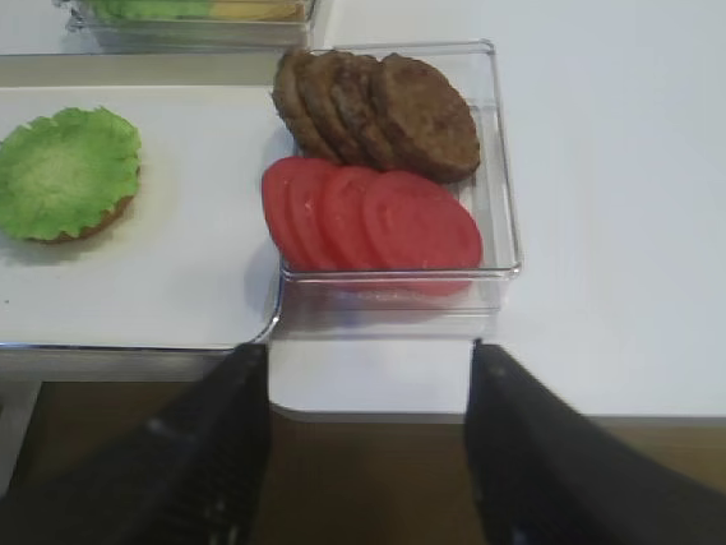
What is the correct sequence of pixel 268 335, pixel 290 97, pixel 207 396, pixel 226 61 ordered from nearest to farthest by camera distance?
pixel 207 396, pixel 268 335, pixel 290 97, pixel 226 61

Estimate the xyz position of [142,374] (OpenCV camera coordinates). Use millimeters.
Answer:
(-131, 60, 373)

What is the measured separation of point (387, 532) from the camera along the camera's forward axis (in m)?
1.094

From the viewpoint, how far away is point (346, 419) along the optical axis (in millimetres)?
351

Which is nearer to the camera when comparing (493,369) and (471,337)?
(493,369)

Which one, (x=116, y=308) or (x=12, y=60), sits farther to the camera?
(x=12, y=60)

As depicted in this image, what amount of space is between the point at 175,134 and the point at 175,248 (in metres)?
0.106

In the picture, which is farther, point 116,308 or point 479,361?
point 116,308

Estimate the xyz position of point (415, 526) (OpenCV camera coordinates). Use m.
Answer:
(0.091, 0.441, 1.096)

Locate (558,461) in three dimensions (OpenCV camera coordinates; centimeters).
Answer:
(2.3, 2.3, 7.5)

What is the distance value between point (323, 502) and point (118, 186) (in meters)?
0.859

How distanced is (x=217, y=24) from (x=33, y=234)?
0.204 metres

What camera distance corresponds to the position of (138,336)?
1.245ft

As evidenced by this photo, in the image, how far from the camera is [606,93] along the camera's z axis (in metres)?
0.466

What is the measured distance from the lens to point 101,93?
501mm

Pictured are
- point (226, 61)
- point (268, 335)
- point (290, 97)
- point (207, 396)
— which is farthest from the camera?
point (226, 61)

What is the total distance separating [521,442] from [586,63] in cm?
46.8

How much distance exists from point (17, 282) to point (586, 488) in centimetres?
42.0

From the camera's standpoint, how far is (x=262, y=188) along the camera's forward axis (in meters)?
0.345

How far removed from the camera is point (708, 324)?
0.360 metres

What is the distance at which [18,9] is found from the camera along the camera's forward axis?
0.562m

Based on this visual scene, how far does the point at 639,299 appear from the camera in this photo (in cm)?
37.2

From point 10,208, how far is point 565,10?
451 mm
